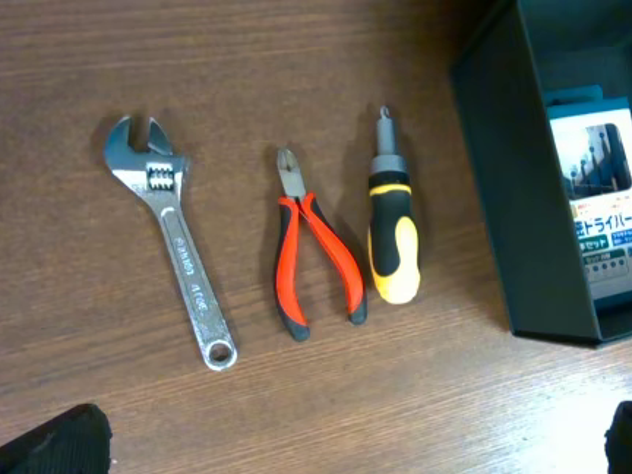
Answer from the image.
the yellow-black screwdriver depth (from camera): 268 mm.
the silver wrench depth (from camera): 259 mm.
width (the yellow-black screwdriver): 22 mm.
